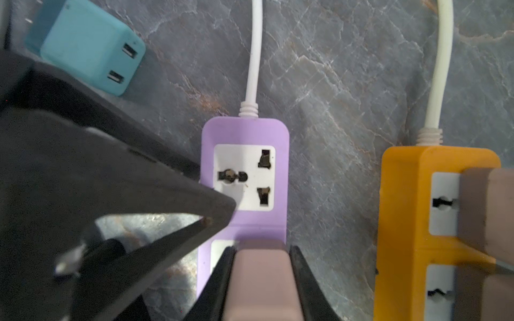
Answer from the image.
Q: If you had to point to where the plug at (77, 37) isn't, would you point left or right of centre?
A: Right.
Q: From the camera's view, to catch the plug before it topples sideways into the purple power strip, put the support on its right or left side?
A: Right.
Q: Using the usual image convention with the origin at the top-left corner, which has a greater row index: the socket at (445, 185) or the plug?
A: The socket.
Q: Suppose the picture is mirrored left-to-right. Is the socket then to the left or right of the purple power strip?
A: Left.
Q: Which side of the socket would you tap to send it toward the middle of the picture, right or left?
A: Right.
